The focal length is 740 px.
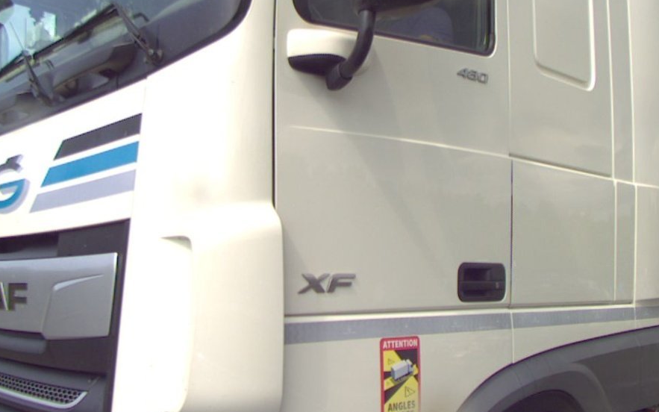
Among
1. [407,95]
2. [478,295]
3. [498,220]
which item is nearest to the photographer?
[407,95]

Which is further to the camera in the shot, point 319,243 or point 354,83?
point 354,83

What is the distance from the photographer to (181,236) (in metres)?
1.97

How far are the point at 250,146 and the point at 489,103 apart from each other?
1018 millimetres

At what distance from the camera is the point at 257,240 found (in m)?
1.99

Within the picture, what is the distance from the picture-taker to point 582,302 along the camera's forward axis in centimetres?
277

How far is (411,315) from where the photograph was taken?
235 centimetres

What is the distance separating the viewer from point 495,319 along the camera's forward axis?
2.43 m

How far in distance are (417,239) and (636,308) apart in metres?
1.57

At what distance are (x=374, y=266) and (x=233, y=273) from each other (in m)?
0.35

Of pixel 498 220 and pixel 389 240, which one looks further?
pixel 498 220

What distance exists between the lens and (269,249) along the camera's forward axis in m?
2.01

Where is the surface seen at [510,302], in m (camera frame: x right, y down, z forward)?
(0.59, 0.31, 2.46)

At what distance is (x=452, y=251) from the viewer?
2.29 metres

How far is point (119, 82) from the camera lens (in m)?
2.34

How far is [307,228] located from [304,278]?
11 centimetres

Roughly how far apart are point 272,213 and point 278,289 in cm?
22

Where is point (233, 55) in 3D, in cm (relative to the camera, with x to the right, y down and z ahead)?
(-25, -37, 197)

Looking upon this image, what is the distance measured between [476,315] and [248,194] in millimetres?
912

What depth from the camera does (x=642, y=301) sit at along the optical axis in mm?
3177

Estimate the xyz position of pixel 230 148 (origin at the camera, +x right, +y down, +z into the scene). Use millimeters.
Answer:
(-259, -144, 1948)

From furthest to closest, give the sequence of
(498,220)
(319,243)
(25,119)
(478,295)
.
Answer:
(25,119), (498,220), (478,295), (319,243)
